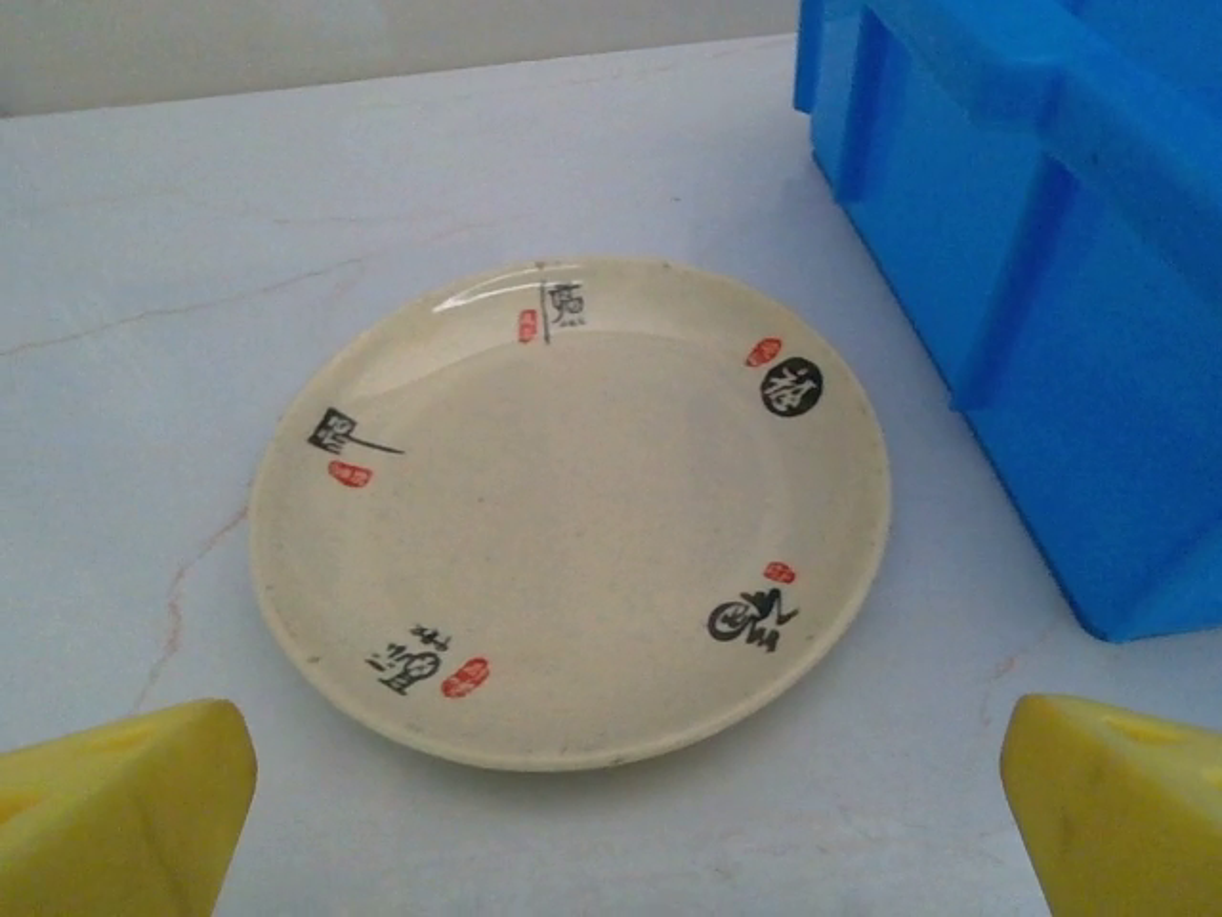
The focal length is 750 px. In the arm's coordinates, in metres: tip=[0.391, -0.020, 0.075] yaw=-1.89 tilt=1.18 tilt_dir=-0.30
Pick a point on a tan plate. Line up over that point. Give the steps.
Tan plate: pixel (575, 505)
Where the gripper would land: (640, 862)
Offset right in the picture: about -0.016 m
Offset up in the picture: about 0.082 m
Picture right, in the arm's axes = (cos(yaw), sin(yaw)) = (cos(-1.89), sin(-1.89)) = (-0.314, -0.949)
Picture up, in the arm's axes = (-sin(yaw), cos(yaw)) = (0.949, -0.314)
Move = offset right * picture right + offset up * picture up = -0.016 * (-0.314, -0.949) + 0.082 * (0.949, -0.314) = (0.083, -0.011) m
New position = tip + move = (0.391, -0.020) + (0.083, -0.011) = (0.474, -0.031) m
Length of the move = sqrt(0.083^2 + (-0.011)^2) = 0.084 m
Lined up already (within 0.02 m)? 0.084 >= 0.02, so no
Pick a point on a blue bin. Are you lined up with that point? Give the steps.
Blue bin: pixel (1051, 268)
Where the gripper would land: (640, 862)
Offset right in the picture: about 0.082 m
Offset up in the picture: about 0.086 m
Picture right, in the arm's axes = (cos(yaw), sin(yaw)) = (cos(-1.89), sin(-1.89)) = (-0.314, -0.949)
Picture up, in the arm's axes = (-sin(yaw), cos(yaw)) = (0.949, -0.314)
Move = offset right * picture right + offset up * picture up = 0.082 * (-0.314, -0.949) + 0.086 * (0.949, -0.314) = (0.056, -0.105) m
New position = tip + move = (0.391, -0.020) + (0.056, -0.105) = (0.447, -0.125) m
Length of the move = sqrt(0.056^2 + (-0.105)^2) = 0.119 m
Lined up (within 0.02 m)? 0.119 >= 0.02, so no
